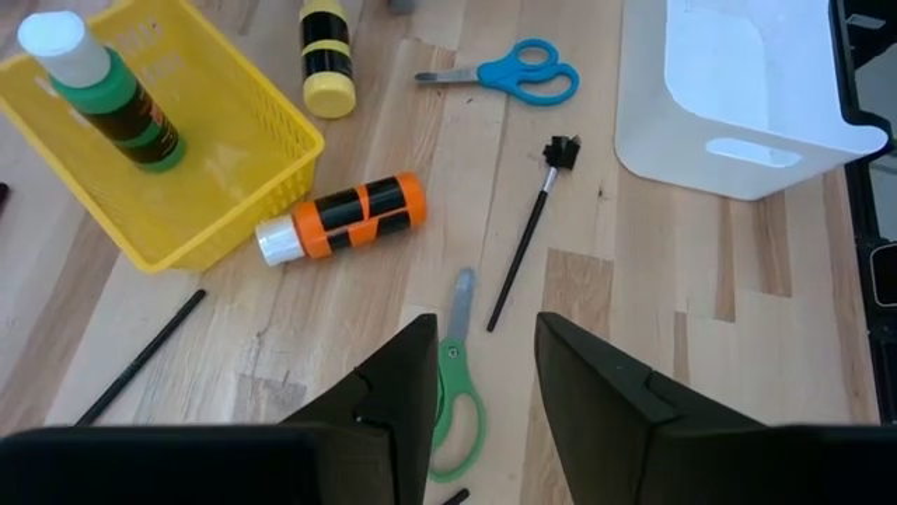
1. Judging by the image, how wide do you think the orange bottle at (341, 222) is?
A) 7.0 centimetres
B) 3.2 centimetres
B
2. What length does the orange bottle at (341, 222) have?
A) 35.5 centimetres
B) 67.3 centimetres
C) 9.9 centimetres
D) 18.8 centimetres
C
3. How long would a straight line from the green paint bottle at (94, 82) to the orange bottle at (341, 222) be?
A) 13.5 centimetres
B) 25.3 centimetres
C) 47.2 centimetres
A
